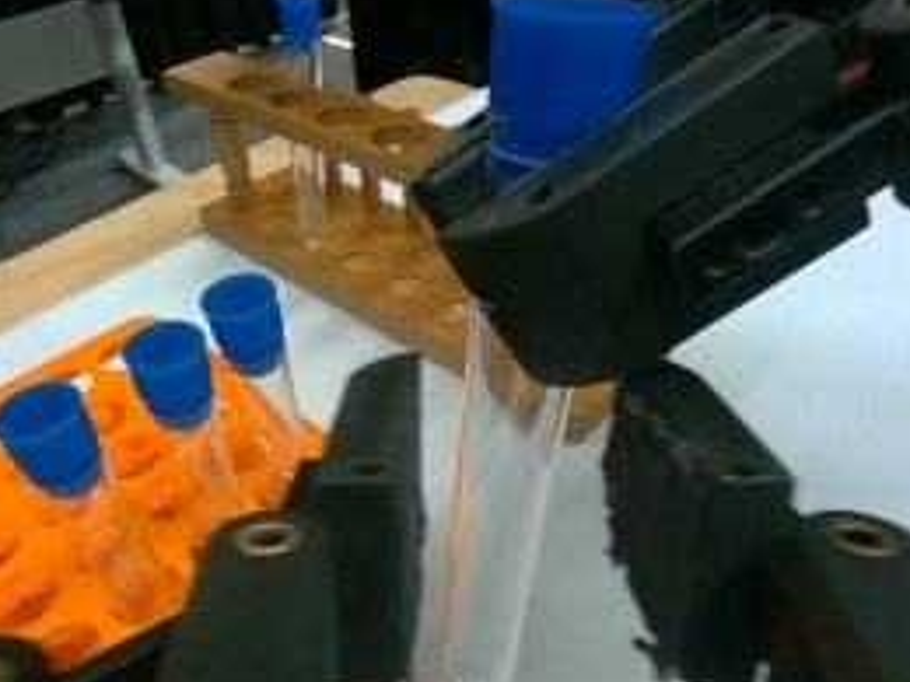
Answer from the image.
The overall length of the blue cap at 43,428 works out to 2 cm.
